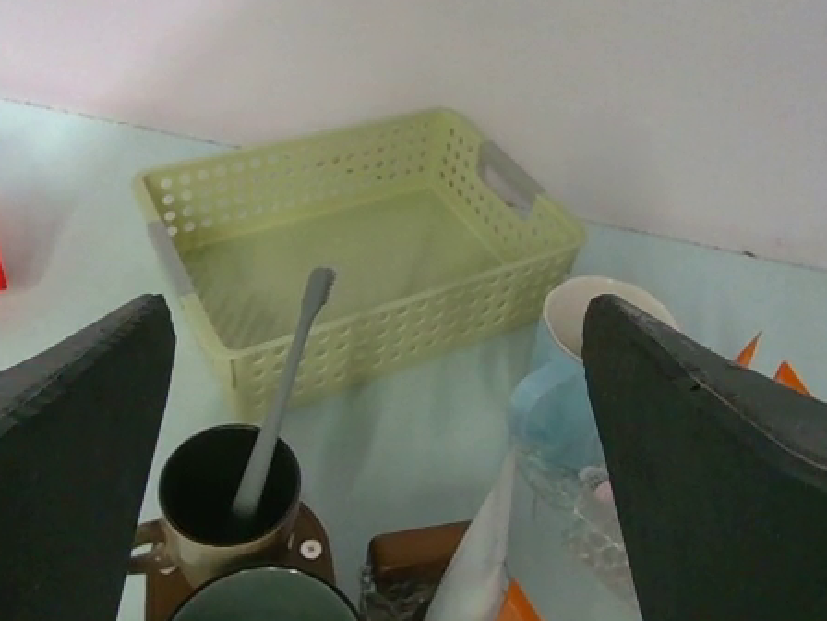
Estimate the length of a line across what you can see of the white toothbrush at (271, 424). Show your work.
True size ≈ 13.4 cm
Endpoints: (239, 519), (325, 269)
Size in pixels = sqrt((325 - 239)^2 + (519 - 269)^2) = 264 px
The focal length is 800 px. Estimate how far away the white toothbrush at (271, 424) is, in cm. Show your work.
Depth = focal length * true size / size in pixels = 800 * 13.4 / 264 = 40.6 cm
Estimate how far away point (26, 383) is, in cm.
9.8
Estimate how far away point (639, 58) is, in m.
0.66
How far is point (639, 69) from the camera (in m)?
0.67
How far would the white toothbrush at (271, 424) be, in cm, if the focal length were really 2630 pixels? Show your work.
Depth = focal length * true size / size in pixels = 2630 * 13.4 / 264 = 133.5 cm
